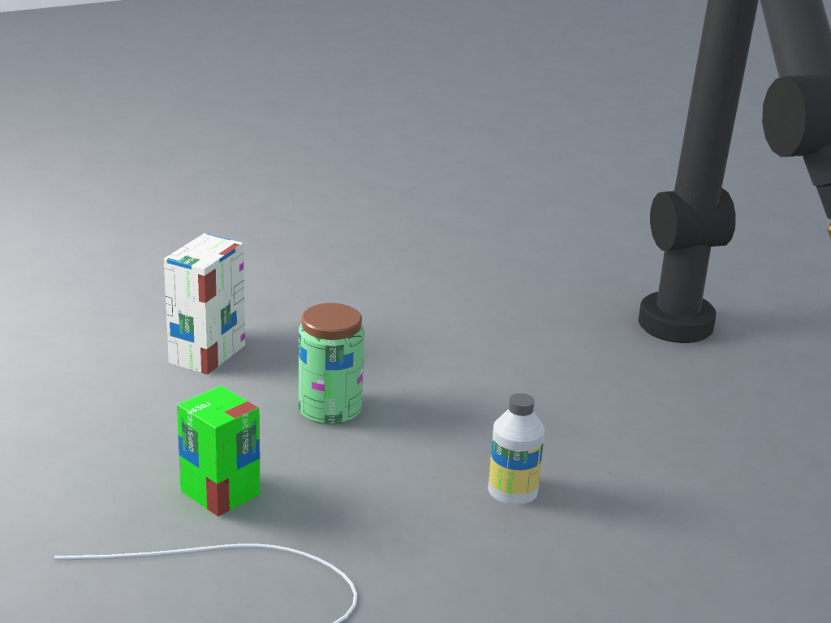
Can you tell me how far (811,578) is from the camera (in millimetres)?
1475

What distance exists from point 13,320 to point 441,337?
0.63 metres

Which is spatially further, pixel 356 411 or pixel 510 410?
pixel 356 411

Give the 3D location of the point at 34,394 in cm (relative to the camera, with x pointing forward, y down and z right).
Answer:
(174.6, 11.1, -50.9)

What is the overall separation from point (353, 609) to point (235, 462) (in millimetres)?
236

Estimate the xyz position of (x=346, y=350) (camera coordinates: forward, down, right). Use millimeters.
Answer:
(1662, 49, -88)

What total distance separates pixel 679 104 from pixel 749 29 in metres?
1.24

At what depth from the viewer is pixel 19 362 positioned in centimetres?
182.0

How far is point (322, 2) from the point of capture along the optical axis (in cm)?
364.6

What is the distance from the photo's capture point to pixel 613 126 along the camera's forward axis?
2.82 meters

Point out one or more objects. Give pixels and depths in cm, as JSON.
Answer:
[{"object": "box", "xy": [204, 302], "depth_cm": 176.0}]

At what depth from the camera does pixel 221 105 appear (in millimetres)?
2824

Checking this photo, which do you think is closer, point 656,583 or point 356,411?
point 656,583

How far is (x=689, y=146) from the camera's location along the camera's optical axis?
1.85m

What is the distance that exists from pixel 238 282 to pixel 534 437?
52.0cm

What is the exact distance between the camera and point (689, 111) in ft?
6.02

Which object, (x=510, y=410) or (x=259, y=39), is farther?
(x=259, y=39)

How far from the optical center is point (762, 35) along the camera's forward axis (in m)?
3.55
